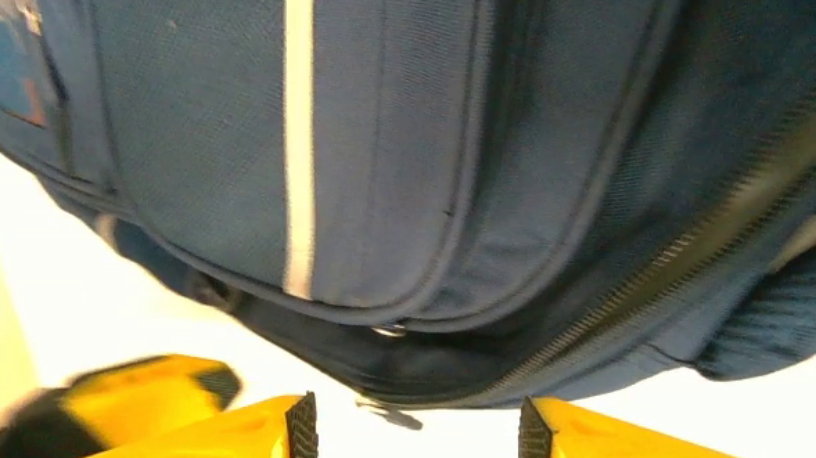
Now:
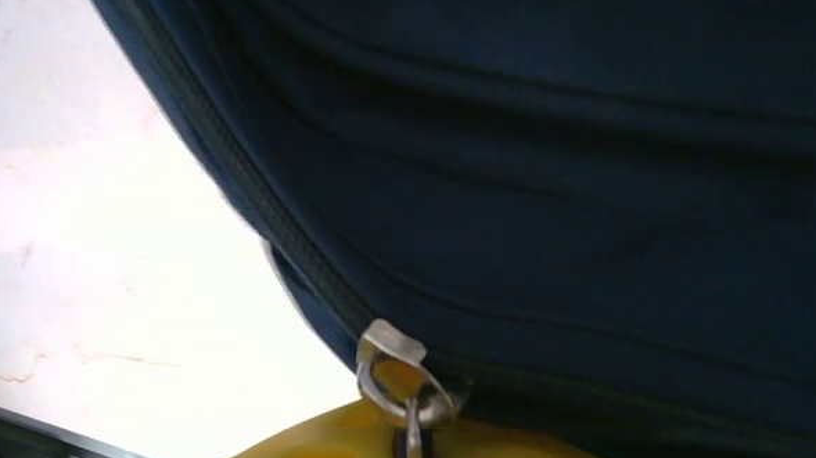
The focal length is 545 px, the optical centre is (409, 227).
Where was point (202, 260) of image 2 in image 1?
[353, 455]
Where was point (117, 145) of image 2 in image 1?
[282, 375]
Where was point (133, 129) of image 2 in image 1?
[290, 362]
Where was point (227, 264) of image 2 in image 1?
[370, 457]
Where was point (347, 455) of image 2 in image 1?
on the gripper
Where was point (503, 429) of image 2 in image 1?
on the gripper
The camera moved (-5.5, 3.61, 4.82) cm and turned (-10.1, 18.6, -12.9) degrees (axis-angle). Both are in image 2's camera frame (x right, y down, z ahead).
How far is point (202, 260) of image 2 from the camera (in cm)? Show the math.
Same point in image 1: (353, 455)
Lens distortion: small
Without the rotation = (353, 455) rotated by (10.1, -18.6, 12.9) degrees = (128, 327)
Shift in x = 128 - 202 = -74 px
Pixels from centre = 128 - 409 = -281 px
Depth = (focal length × move right - pixels from centre × move ahead) / shift = (545 × (-5.5) - (-281) × 4.82) / (-74) = (-2997.5 - (-1354.42)) / (-74) = -1643.08 / (-74) = 22.2 cm
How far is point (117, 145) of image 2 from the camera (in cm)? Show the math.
Same point in image 1: (282, 375)
Lens distortion: small
Without the rotation = (282, 375) rotated by (10.1, -18.6, 12.9) degrees = (56, 233)
Shift in y = 233 - 145 = 88 px
Pixels from centre = 233 - 227 = 6 px
Depth = (focal length × move down - pixels from centre × move ahead) / shift = (545 × 3.61 - 6 × 4.82) / 88 = (1967.45 - 28.92) / 88 = 1938.53 / 88 = 22.0 cm
